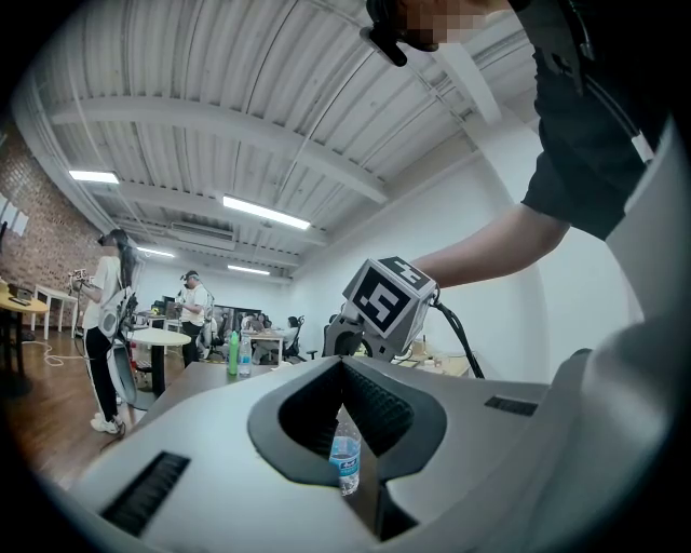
<question>Compute the depth of pixel (317, 344) in camera coordinates. Measure in feet. Answer in JSON.</question>
<answer>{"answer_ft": 11.5}</answer>
<question>How far from pixel (317, 344) is pixel (481, 348) in feet? Answer in JSON.</question>
<answer>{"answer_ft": 10.2}</answer>
<question>Please tell me the depth of pixel (247, 251) as seen from the camera. Measure in feet. Answer in JSON.</question>
<answer>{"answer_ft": 13.6}</answer>
<question>Along the viewing direction, how far away is pixel (349, 201) in feet? Answer in JSON.</question>
<answer>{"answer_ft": 9.0}</answer>
<question>Pixel (247, 251) to pixel (354, 225), how far in feet? Answer in JSON.</question>
<answer>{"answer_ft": 10.4}</answer>
<question>Does pixel (442, 175) lie beyond 13 feet of the camera? Answer in JSON.</question>
<answer>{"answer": false}</answer>
